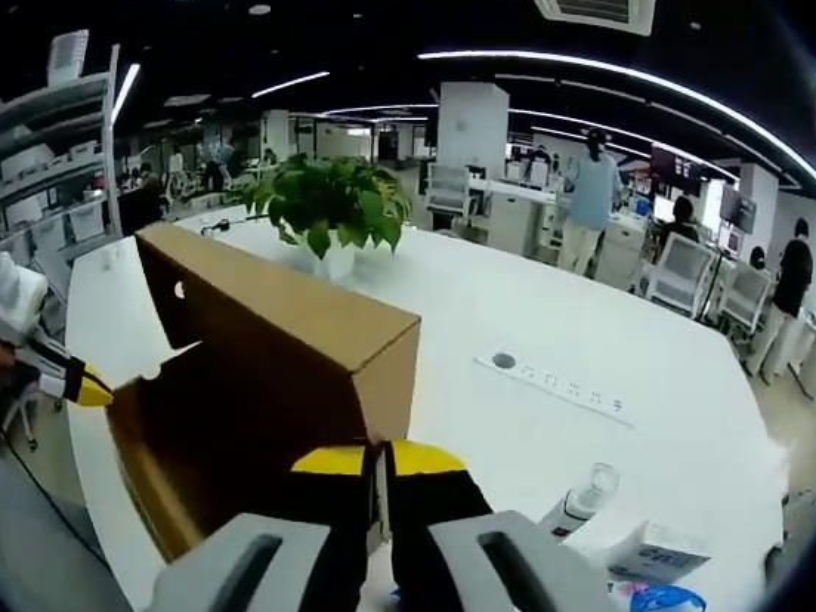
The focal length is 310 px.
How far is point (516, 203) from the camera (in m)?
2.727
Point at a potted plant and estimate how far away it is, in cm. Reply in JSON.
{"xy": [339, 204], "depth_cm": 61.9}
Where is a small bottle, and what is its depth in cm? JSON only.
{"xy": [586, 500], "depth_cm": 15.9}
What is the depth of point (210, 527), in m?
0.214
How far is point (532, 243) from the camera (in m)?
2.962
